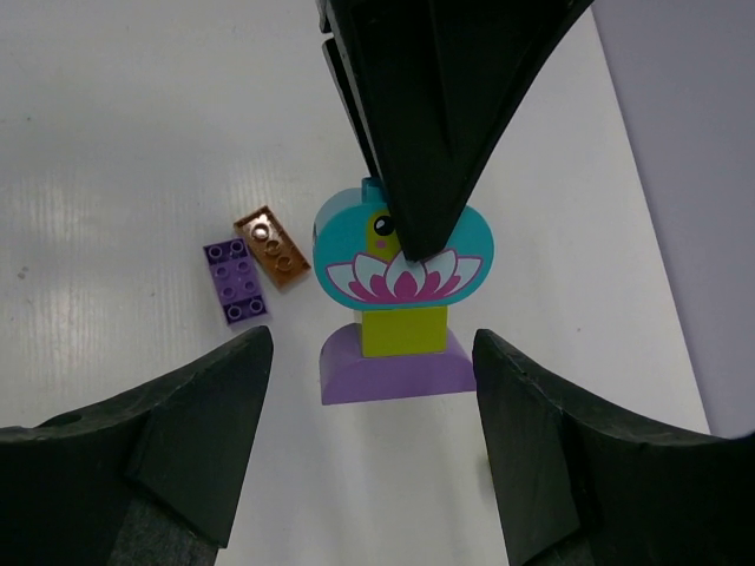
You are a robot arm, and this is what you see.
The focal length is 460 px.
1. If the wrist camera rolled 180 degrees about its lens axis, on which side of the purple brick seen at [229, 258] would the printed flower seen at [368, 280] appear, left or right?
left
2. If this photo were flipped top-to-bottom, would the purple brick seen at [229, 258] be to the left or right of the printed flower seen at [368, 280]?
left
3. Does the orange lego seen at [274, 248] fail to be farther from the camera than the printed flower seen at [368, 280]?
no
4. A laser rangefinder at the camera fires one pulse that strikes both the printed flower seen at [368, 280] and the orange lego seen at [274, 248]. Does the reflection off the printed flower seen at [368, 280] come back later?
no
